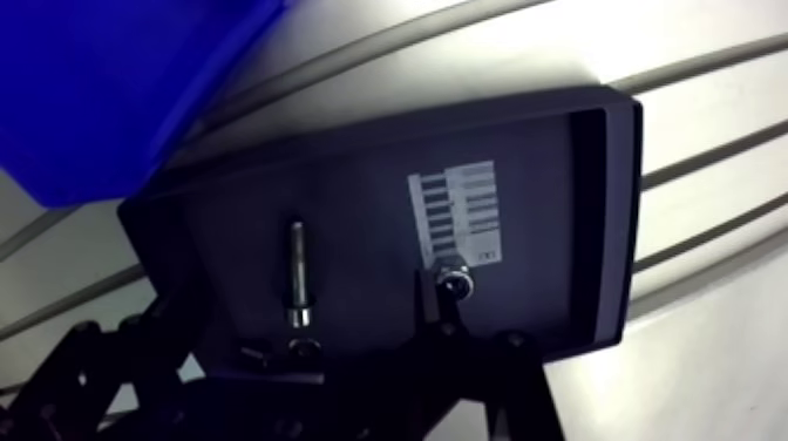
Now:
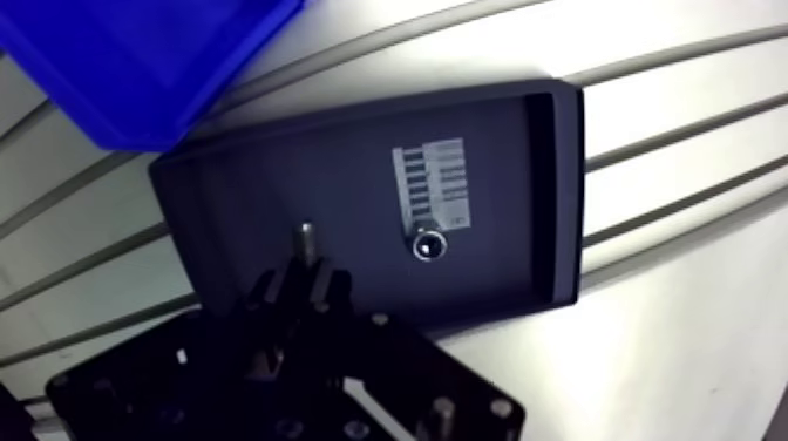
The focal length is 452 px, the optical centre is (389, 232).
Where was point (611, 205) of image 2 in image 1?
[661, 229]
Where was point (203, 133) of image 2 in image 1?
[183, 159]
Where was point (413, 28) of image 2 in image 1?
[430, 25]
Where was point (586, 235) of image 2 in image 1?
[632, 262]
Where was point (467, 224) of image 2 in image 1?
[497, 258]
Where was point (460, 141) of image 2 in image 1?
[490, 164]
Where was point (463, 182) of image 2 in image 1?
[494, 211]
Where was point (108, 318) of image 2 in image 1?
hidden
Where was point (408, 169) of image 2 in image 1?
[428, 199]
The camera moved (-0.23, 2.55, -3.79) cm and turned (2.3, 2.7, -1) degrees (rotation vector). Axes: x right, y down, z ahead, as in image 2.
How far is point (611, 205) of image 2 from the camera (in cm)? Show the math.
Match in image 1: (661, 229)
Lens distortion: too large to triangulate
Estimated depth: about 25.1 cm
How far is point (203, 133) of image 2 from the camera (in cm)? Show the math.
Match in image 1: (183, 159)
Lens distortion: too large to triangulate
Estimated depth: about 21.7 cm
